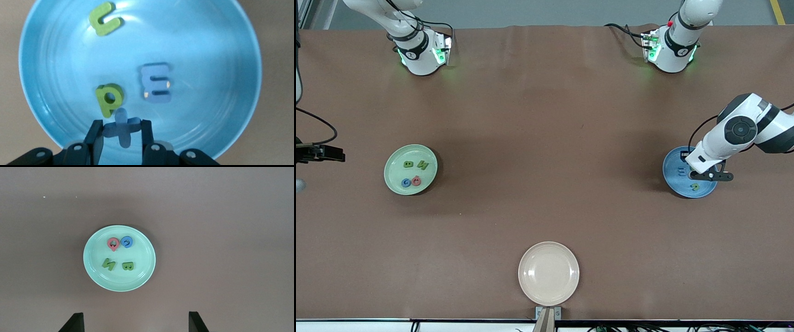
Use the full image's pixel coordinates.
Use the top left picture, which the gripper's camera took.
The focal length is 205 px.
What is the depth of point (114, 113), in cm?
20.1
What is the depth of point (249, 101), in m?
0.158
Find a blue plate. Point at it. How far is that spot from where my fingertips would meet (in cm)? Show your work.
Where the fingertips would meet: at (121, 139), depth ≈ 16.4 cm
Blue plate: at (216, 12), depth ≈ 15.4 cm
Ahead = object depth − fingertip depth = 15.4 − 16.4 = -1.0 cm
Right of the fingertips ≈ 7.3 cm
Down from the fingertips ≈ -10.0 cm
Distance = √(ahead² + right² + down²) = √((-1.0)² + 7.3² + (-10.0)²) = 12.4 cm
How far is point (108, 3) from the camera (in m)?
0.166
